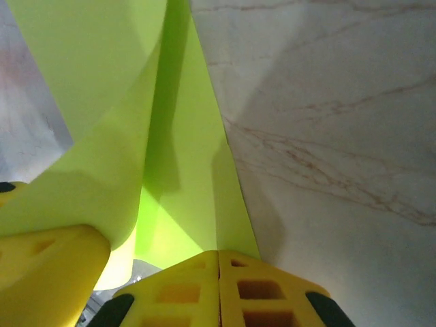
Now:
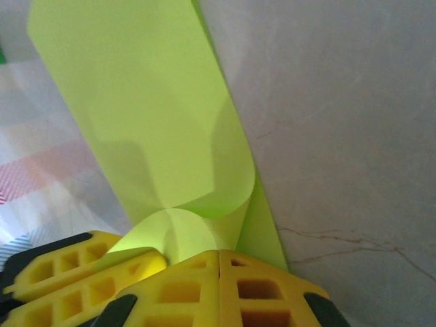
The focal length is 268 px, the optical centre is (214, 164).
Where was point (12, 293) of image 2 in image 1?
out of view
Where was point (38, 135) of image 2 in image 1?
out of view
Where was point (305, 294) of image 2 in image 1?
on the gripper
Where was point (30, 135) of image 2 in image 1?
out of view
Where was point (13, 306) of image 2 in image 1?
out of view
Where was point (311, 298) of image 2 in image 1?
on the gripper
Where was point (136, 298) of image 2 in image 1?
on the gripper
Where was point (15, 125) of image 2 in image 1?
out of view
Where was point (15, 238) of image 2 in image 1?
out of view
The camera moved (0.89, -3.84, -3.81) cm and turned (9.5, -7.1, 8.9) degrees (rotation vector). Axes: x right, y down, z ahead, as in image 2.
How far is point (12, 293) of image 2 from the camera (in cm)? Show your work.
Same point in image 1: out of view, so can't triangulate
Depth by eye: about 11.1 cm
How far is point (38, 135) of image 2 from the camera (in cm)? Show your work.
Same point in image 1: out of view, so can't triangulate
Depth by eye: about 20.1 cm
